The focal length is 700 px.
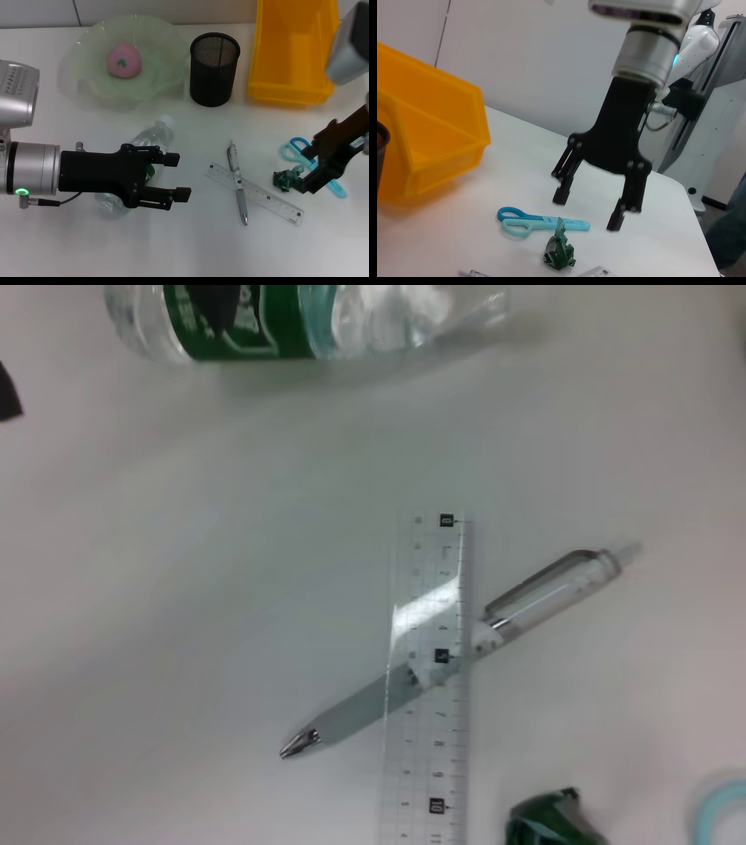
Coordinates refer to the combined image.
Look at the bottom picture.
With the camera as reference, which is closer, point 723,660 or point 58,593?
point 723,660

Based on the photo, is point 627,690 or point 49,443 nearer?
point 627,690

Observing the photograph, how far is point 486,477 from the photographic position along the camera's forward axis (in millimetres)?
281

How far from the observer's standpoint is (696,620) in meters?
0.250

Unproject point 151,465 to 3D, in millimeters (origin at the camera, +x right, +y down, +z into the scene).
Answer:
(-100, -44, 307)

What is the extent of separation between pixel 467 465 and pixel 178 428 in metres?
0.128

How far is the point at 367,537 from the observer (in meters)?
0.279

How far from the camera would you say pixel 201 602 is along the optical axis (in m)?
0.280

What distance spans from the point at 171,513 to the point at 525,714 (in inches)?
6.45

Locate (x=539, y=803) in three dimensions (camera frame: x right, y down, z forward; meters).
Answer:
(0.053, 0.079, 0.236)

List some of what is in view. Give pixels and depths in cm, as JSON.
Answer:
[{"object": "pen", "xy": [466, 648], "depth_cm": 25.2}]

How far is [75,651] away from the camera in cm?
28.1

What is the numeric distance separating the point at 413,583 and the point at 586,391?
0.107 meters

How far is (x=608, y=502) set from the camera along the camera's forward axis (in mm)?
270

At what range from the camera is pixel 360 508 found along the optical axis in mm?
285

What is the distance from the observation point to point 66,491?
30.8 cm

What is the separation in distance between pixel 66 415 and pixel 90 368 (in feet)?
0.083
